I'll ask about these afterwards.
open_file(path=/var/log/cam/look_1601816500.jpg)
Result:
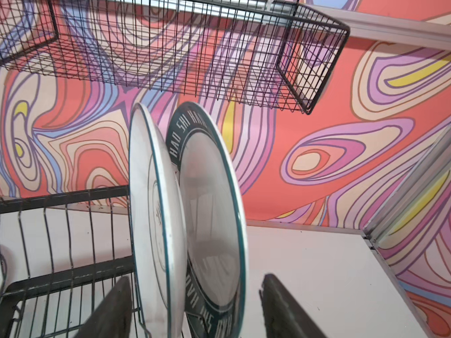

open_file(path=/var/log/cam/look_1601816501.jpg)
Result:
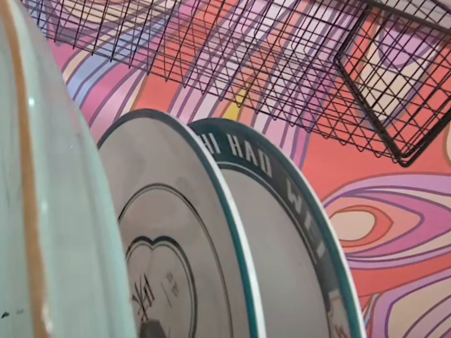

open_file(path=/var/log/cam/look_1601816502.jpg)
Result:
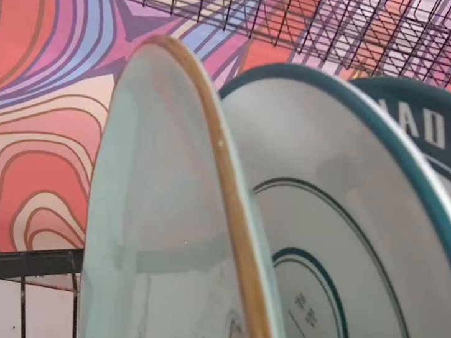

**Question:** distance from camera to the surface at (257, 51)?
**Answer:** Approx. 16.0 inches.

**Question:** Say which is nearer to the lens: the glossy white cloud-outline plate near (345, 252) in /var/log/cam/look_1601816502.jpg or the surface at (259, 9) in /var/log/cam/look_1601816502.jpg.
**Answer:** The glossy white cloud-outline plate near (345, 252) in /var/log/cam/look_1601816502.jpg.

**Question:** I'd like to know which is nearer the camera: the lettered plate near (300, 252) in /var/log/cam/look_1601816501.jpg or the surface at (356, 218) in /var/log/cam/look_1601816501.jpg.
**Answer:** The lettered plate near (300, 252) in /var/log/cam/look_1601816501.jpg.

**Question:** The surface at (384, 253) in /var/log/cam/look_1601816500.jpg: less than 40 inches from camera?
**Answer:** Yes.

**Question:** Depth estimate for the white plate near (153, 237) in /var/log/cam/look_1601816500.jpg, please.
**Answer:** Approx. 8.5 inches.

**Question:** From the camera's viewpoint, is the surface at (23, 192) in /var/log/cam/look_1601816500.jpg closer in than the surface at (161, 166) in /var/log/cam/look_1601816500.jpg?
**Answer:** No.

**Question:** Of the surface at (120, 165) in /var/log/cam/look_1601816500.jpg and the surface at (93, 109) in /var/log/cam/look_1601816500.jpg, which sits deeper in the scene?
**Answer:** The surface at (120, 165) in /var/log/cam/look_1601816500.jpg.

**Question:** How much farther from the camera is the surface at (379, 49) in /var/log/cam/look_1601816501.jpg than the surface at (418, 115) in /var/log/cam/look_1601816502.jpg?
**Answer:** 13.8 inches.

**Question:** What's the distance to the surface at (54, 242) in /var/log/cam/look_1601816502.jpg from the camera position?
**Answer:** Approx. 20.3 inches.

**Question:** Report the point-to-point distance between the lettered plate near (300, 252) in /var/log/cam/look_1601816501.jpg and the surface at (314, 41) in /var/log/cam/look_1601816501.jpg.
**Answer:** Approx. 12.6 inches.

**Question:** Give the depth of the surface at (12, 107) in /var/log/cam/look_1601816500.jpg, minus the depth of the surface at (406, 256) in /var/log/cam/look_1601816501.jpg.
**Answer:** -10.4 inches.

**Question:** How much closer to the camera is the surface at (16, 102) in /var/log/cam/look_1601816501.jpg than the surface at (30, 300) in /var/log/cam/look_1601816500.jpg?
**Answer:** 11.5 inches.

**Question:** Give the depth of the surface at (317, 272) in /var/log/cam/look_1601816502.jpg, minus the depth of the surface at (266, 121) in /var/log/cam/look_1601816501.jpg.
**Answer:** -15.3 inches.

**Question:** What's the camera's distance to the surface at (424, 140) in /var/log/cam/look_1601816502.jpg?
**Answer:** Approx. 5.6 inches.

